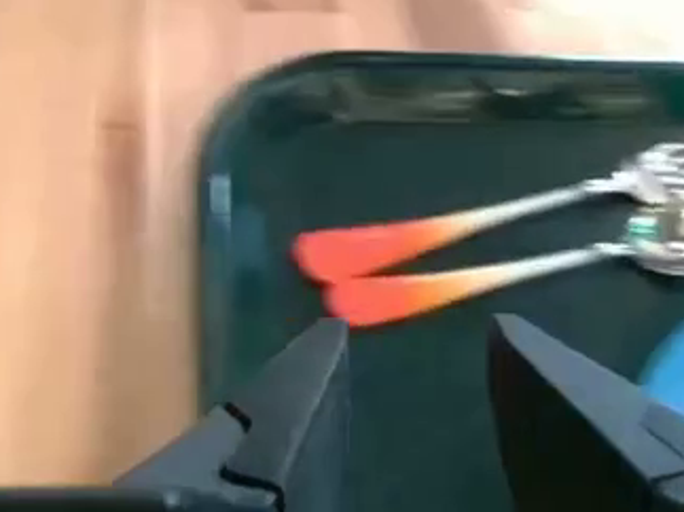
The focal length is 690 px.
the fork at pixel (519, 208) lateral displacement ... right 0.051 metres
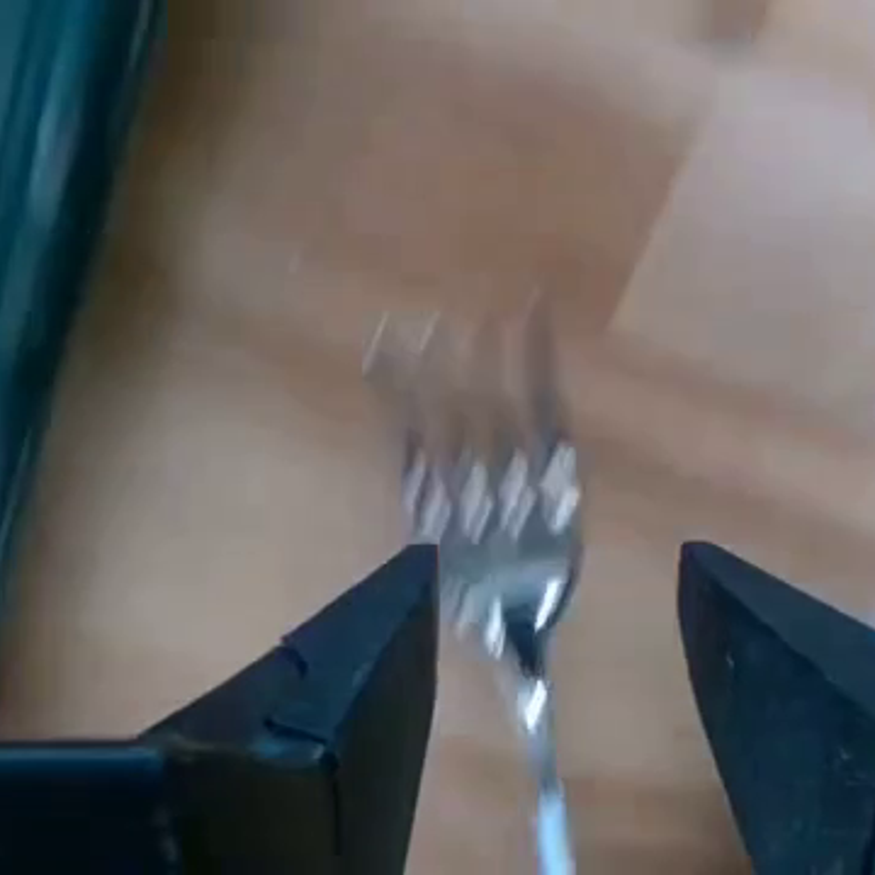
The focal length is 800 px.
the fork at pixel (492, 497) lateral displacement ... left 0.011 metres
